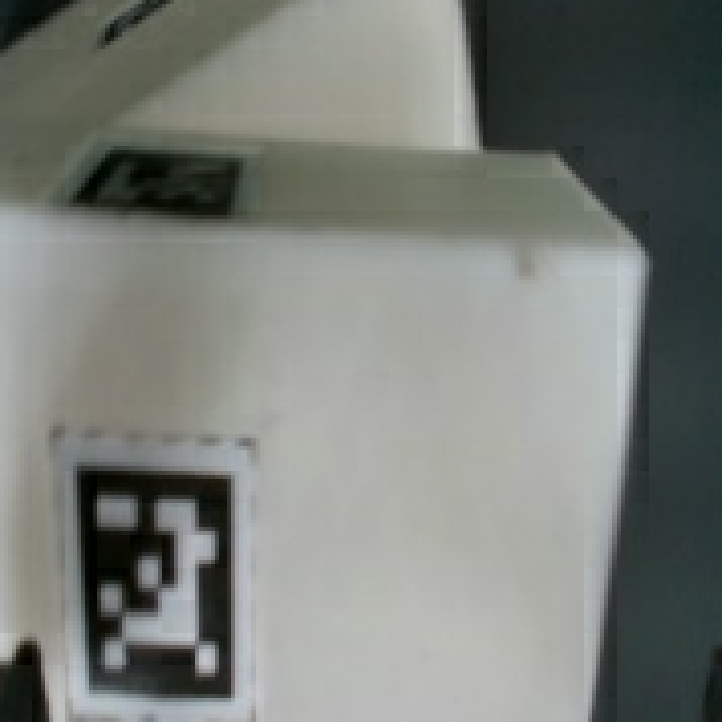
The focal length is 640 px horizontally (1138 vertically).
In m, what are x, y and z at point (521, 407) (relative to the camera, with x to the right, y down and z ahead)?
(0.020, 0.003, 0.082)

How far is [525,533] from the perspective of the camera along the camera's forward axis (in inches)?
3.37

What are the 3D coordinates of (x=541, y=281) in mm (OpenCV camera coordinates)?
(22, -5, 79)

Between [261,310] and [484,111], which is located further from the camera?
[484,111]

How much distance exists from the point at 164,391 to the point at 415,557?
3.5 centimetres

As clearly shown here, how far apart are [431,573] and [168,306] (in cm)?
3.9

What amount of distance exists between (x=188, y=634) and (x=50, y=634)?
18mm

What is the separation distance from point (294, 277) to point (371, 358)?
11 millimetres

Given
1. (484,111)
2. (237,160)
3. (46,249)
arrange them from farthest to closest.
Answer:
(484,111) > (237,160) > (46,249)

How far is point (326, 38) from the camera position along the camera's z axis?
0.110 m

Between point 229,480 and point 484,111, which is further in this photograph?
point 484,111

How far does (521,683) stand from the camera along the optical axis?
0.296 feet

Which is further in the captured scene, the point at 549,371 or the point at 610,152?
the point at 610,152

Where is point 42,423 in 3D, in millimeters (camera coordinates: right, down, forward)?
(-39, 4, 78)

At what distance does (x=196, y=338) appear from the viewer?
7.7cm

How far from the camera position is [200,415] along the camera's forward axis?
79 millimetres

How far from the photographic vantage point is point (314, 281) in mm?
76

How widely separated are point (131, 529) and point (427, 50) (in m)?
0.068

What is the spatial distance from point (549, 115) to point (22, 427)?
0.240 m

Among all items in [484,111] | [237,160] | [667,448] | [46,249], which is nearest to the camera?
[46,249]

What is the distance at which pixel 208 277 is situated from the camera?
0.075m

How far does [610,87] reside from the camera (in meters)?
0.278

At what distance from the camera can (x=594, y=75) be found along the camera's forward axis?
0.275 m
